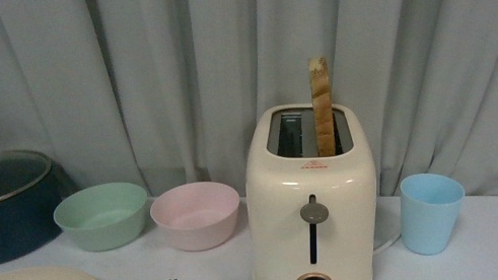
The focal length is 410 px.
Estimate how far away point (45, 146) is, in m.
0.585
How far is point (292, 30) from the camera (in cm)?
48.4
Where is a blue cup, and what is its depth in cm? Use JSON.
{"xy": [427, 217], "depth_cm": 47.7}
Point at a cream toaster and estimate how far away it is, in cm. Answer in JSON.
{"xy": [311, 202], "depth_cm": 35.3}
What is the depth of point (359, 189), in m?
0.366
